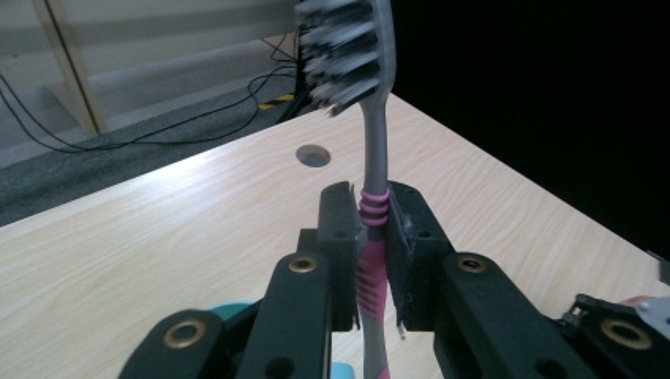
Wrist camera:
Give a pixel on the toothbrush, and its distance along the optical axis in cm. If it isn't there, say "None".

(373, 229), 10.3 cm

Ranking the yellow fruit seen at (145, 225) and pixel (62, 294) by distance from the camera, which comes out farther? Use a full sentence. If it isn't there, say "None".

None

